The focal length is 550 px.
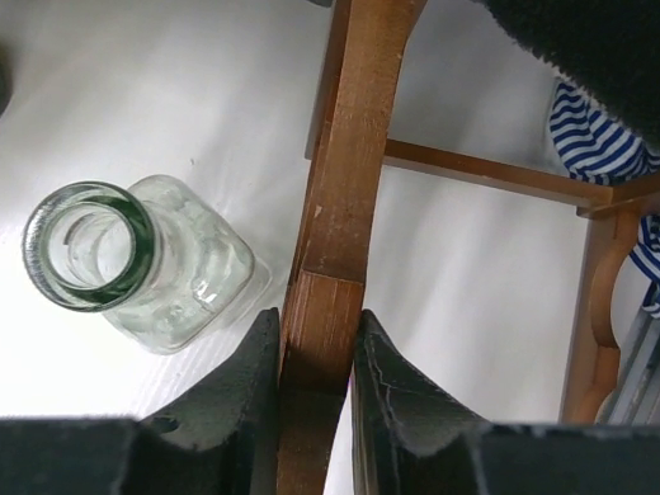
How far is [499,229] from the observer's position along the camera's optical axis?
39.9cm

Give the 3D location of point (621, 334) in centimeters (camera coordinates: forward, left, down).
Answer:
(39.9, -21.2, 6.3)

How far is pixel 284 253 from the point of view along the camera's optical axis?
1.256ft

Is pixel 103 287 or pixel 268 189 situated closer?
pixel 103 287

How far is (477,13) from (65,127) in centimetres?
30.9

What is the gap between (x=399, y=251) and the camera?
39.1 centimetres

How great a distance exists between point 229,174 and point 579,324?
0.264m

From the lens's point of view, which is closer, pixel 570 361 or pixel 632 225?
pixel 632 225

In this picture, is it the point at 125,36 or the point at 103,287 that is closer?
the point at 103,287

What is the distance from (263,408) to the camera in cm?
8.1

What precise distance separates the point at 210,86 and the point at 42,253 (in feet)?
0.956

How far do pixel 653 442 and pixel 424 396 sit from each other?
0.054m

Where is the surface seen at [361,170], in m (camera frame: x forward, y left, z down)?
(0.139, -0.008, -0.019)

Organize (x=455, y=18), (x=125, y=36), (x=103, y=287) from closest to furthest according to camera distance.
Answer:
1. (x=103, y=287)
2. (x=125, y=36)
3. (x=455, y=18)

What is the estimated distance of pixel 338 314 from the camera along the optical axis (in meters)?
0.125

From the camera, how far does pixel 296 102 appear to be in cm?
39.3

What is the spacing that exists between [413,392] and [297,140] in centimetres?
32.2

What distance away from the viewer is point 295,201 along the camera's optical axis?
15.19 inches

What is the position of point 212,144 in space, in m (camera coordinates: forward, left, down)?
(0.384, 0.082, -0.072)

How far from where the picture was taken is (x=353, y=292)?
0.127 metres

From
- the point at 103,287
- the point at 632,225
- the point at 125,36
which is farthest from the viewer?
the point at 125,36

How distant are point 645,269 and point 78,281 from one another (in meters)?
0.391

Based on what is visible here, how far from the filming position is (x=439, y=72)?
15.94 inches
